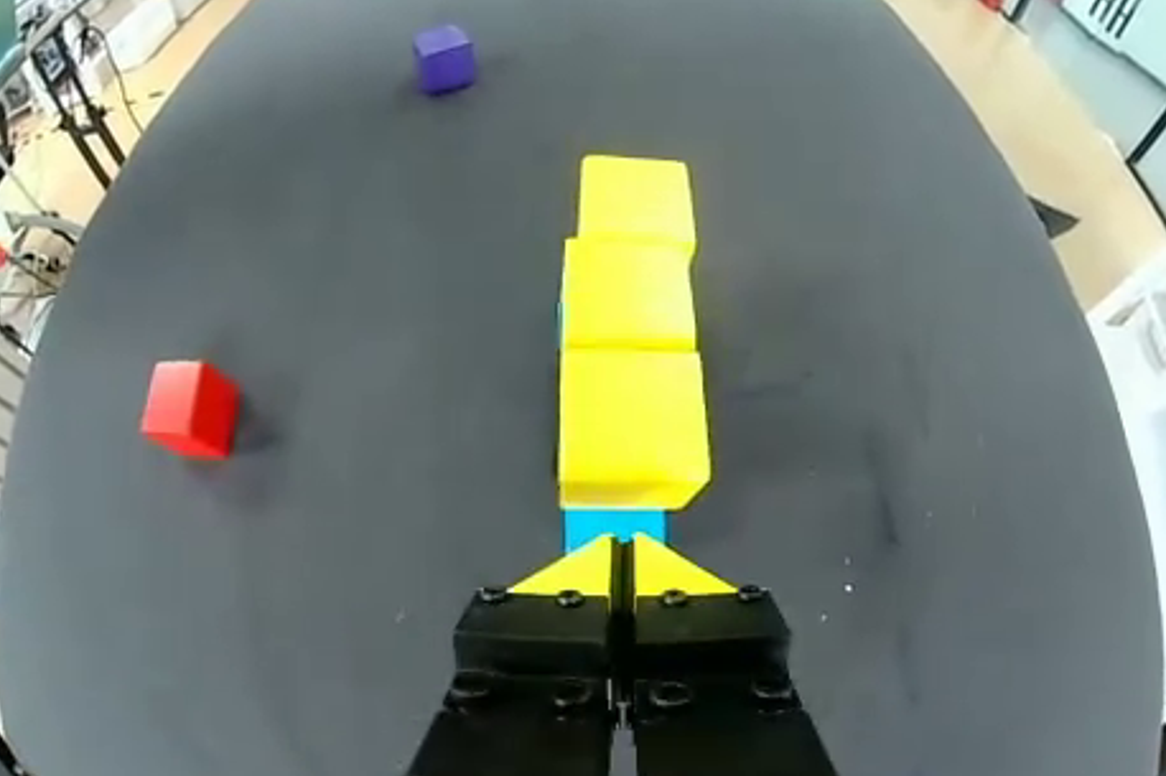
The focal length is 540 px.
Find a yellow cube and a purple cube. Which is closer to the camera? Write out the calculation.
Yellow cube: pixel (635, 446), depth ≈ 10.8 cm
Purple cube: pixel (441, 47), depth ≈ 26.4 cm
Compare the depths: 10.8 < 26.4
Closer: yellow cube
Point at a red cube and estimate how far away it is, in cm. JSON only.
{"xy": [194, 400], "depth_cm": 14.9}
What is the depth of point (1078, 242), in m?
1.583
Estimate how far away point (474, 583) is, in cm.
16.6
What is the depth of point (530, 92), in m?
0.292
